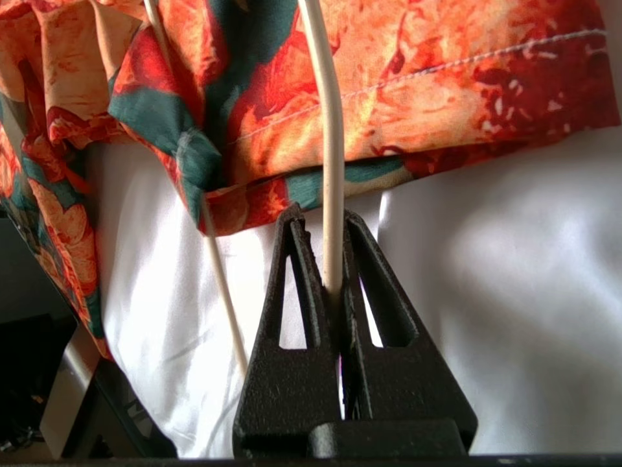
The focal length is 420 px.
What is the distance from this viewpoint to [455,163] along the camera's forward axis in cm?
10.1

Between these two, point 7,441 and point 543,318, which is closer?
point 543,318

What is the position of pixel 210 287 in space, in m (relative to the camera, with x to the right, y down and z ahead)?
(-0.051, 0.026, 0.204)

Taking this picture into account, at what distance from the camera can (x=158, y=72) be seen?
149 mm

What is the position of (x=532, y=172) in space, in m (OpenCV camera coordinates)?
(0.053, -0.015, 0.102)

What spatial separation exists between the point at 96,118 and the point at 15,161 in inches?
7.29

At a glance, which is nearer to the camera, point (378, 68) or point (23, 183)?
point (378, 68)

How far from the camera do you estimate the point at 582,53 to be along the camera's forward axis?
0.257 feet

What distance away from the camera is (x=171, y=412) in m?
0.272

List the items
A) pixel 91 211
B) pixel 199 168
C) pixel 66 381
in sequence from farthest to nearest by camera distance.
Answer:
pixel 66 381
pixel 91 211
pixel 199 168

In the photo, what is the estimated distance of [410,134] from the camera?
9.7 cm

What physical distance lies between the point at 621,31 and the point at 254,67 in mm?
96

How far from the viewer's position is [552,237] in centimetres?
10.3

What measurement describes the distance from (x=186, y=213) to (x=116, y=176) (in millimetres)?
68

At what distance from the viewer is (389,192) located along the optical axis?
12.7 cm

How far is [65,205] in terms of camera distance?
0.240 meters

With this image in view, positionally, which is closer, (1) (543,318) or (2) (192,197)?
(1) (543,318)

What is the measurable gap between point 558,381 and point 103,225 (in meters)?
0.255

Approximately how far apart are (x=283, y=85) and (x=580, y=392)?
0.117m

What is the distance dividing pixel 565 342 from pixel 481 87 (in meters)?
0.067

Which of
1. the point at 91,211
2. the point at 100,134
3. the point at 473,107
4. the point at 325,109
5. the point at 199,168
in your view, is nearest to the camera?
the point at 473,107

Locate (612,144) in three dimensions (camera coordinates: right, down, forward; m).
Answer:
(0.064, -0.019, 0.091)

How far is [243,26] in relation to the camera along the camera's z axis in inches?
5.31
